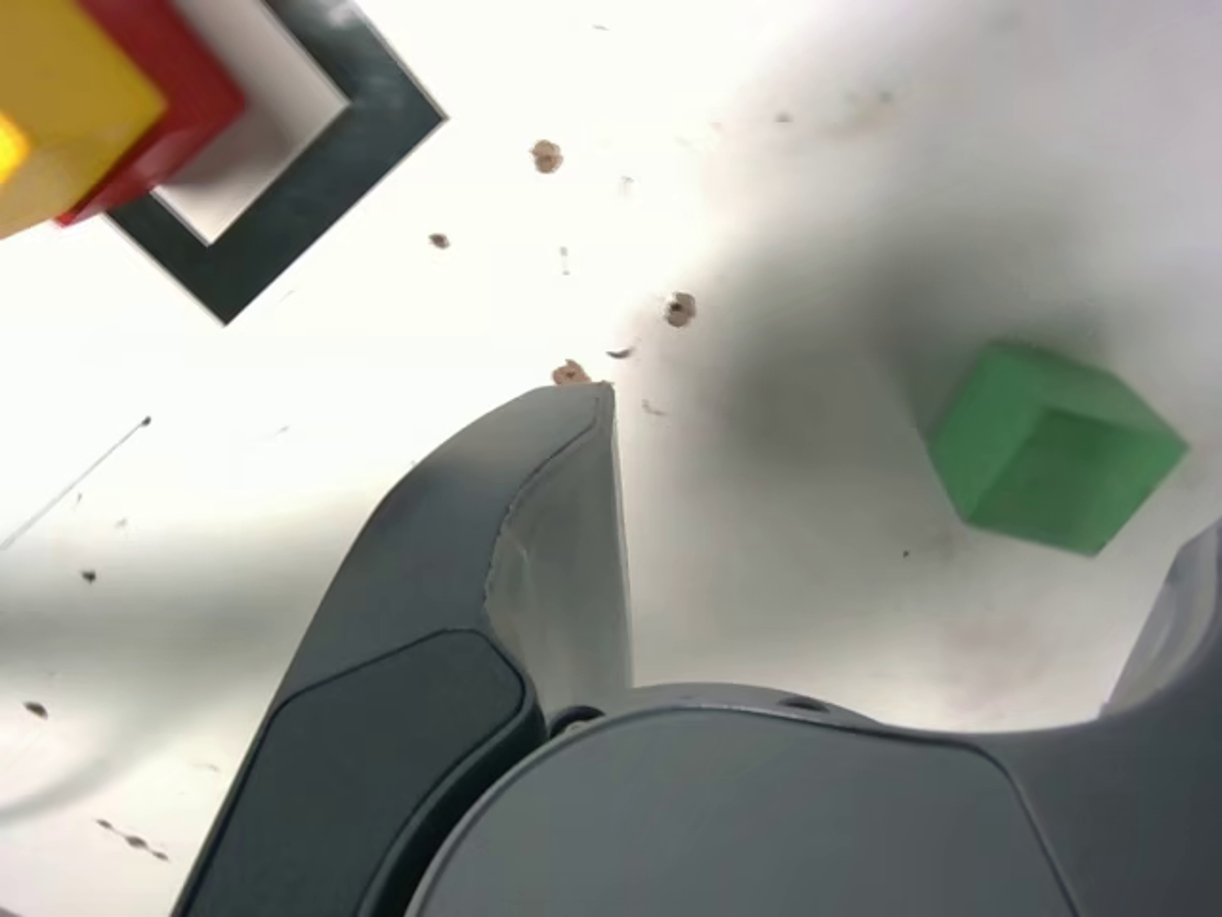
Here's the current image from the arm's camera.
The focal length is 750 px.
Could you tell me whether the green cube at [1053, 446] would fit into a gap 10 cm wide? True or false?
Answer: true
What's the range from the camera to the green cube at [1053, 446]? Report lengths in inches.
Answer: 7.4 in from the camera.
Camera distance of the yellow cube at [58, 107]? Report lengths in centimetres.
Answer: 13.4 cm.
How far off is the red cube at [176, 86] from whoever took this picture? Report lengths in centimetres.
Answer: It's about 16.8 cm away.
